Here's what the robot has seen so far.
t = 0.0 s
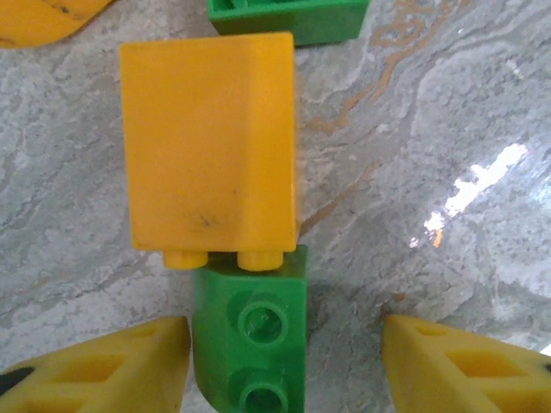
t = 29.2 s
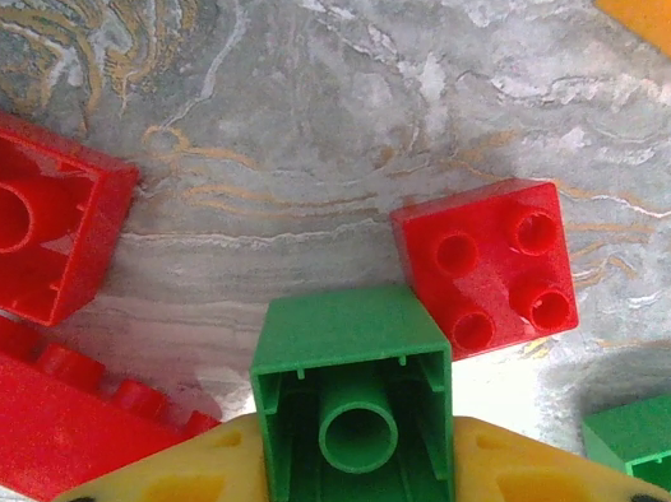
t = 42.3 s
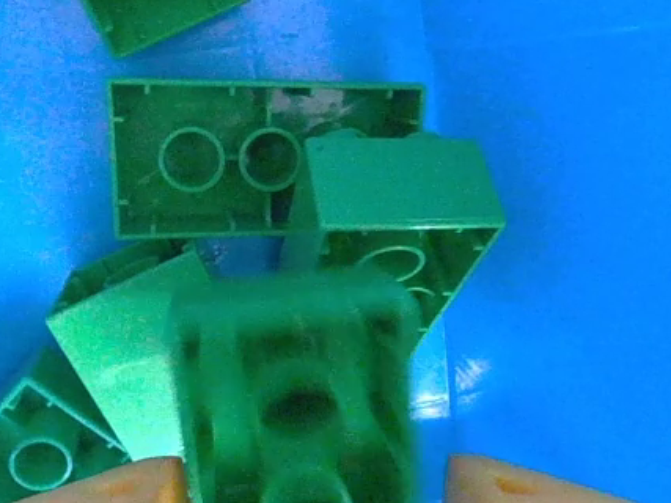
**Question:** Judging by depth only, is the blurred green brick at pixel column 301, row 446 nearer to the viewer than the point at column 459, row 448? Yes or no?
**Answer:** Yes

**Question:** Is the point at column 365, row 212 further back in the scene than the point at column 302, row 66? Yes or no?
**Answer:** No

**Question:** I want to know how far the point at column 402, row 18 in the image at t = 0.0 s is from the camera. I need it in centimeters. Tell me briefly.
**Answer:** About 8.4 cm from the camera.

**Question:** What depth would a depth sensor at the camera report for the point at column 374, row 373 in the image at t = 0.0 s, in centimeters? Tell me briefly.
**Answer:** The depth is 9.5 cm.

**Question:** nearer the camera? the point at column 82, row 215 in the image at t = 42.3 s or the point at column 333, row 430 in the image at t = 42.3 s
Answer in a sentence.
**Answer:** The point at column 333, row 430 in the image at t = 42.3 s is closer.

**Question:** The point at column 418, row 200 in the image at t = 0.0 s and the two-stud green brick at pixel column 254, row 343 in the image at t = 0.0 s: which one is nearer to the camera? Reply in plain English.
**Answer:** Should be the two-stud green brick at pixel column 254, row 343 in the image at t = 0.0 s.

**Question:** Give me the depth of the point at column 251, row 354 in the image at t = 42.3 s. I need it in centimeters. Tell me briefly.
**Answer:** Roughly 7.8 cm.

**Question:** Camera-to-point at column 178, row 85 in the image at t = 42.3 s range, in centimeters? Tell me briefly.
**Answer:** Maybe 12.4 cm.

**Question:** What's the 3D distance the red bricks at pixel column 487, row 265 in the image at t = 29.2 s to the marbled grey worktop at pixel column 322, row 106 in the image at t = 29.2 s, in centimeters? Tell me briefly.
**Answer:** 5.0 cm or so.

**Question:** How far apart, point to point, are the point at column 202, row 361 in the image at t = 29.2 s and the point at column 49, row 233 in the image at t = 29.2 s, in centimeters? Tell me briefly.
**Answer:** My estimate is 4.5 cm.

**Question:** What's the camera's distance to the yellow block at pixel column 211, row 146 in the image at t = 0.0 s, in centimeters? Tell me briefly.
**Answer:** Maybe 6.0 cm.

